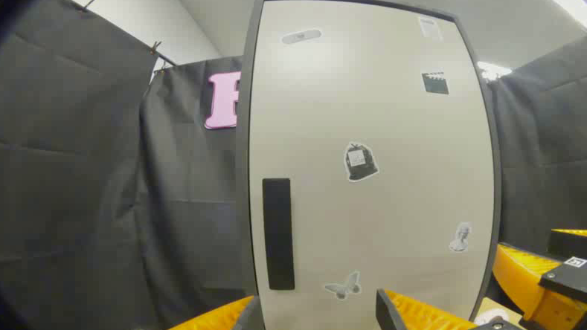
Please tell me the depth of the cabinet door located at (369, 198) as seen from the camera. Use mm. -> 295 millimetres
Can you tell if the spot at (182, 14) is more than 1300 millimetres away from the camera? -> yes
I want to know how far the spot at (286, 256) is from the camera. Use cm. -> 28.9 centimetres
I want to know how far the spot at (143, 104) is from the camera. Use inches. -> 40.7 inches
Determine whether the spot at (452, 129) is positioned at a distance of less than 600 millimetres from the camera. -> yes
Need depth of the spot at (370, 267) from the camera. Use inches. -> 11.3 inches
